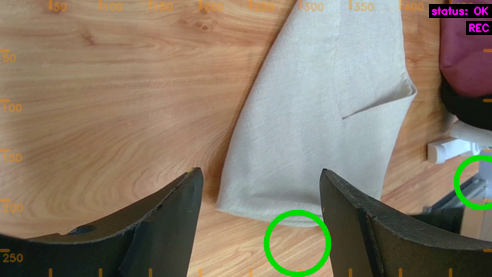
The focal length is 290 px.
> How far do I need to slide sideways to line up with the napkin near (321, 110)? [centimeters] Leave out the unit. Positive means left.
-5.9
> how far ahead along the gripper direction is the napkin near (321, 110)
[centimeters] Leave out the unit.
12.7
